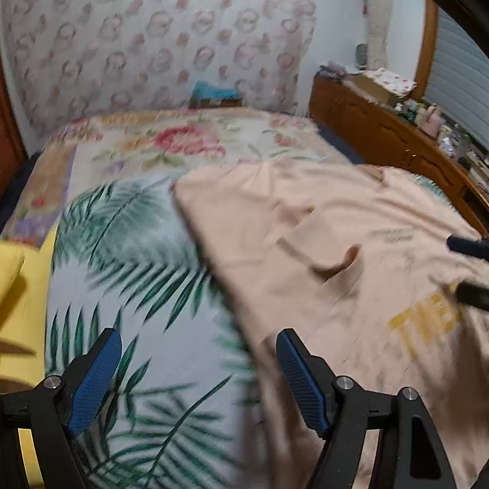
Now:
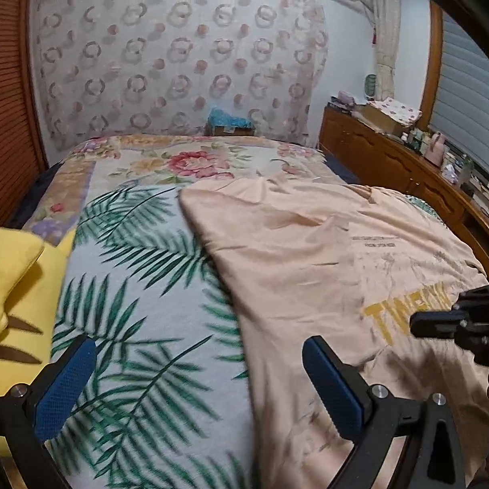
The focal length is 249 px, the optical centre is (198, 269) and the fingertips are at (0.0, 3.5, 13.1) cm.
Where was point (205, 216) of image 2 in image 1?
[207, 217]
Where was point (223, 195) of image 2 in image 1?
[225, 188]
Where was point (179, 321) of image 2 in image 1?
[190, 361]
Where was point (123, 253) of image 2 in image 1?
[114, 273]
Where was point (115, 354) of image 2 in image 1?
[121, 409]
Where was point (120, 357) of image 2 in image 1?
[127, 411]
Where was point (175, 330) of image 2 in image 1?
[186, 373]
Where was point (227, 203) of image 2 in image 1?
[231, 199]
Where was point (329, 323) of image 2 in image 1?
[356, 344]
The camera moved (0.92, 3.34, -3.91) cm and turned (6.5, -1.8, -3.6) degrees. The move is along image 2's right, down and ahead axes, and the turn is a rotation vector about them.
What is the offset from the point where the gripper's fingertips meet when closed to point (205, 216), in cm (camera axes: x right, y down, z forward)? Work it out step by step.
Same point in image 1: (207, 217)
Lens distortion: small
Without the rotation = (207, 217) rotated by (-6.5, 1.8, 3.6) degrees = (217, 247)
Shift in y = 247 − 216 = 31 px
Pixels from centre = 247 − 269 = -22 px
Depth = (focal length × move down − pixels from centre × move ahead) ÷ shift = (249 × 3.34 − (-22) × (-3.91)) ÷ 31 = (831.66 − 86.02) ÷ 31 = 745.64 ÷ 31 = 24.1 cm
Right of the camera = (x − centre x) × depth ÷ focal length = (205 − 198) × 24.1 ÷ 249 = 0.7 cm
Down from the camera = (y − centre y) × depth ÷ focal length = (216 − 269) × 24.1 ÷ 249 = -5.1 cm
From the fingertips = (right, down, depth) − fingertips = (0.7, -5.1, 24.1) − (0.0, 3.5, 13.1) = (0.7, -8.6, 11.0) cm
Would the fingertips close on that exact spot? no
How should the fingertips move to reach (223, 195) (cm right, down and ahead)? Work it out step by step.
Same point in image 1: (225, 188)
Lens distortion: small
Without the rotation = (225, 188) rotated by (-6.5, 1.8, 3.6) degrees = (236, 220)
Shift in y = 220 − 195 = 25 px
Pixels from centre = 220 − 269 = -49 px
Depth = (focal length × move down − pixels from centre × move ahead) ÷ shift = (249 × 3.34 − (-49) × (-3.91)) ÷ 25 = (831.66 − 191.59) ÷ 25 = 640.07 ÷ 25 = 25.6 cm
Right of the camera ≈ 2.6 cm
Down from the camera ≈ -7.9 cm
From the fingertips = (right, down, depth) − fingertips = (2.6, -7.9, 25.6) − (0.0, 3.5, 13.1) = (2.6, -11.4, 12.5) cm
Would the fingertips close on that exact spot? no
